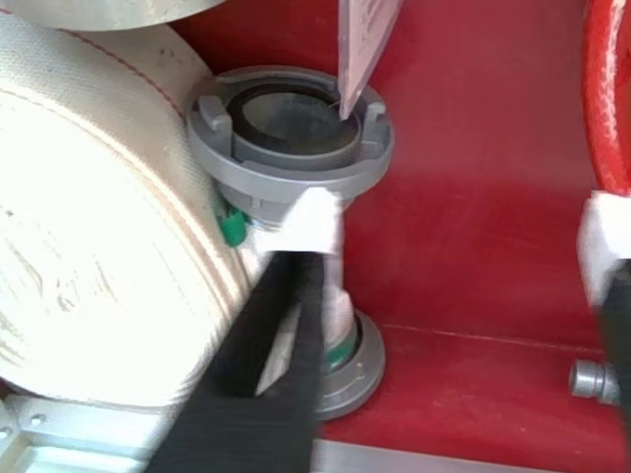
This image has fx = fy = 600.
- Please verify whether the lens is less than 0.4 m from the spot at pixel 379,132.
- yes
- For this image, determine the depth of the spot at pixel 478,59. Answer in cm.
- 32.8 cm
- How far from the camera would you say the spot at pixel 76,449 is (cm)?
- 44.7 cm
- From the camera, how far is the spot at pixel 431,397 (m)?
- 0.489 m
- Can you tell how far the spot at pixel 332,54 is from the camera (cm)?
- 34.8 cm
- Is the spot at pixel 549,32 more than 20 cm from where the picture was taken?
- yes
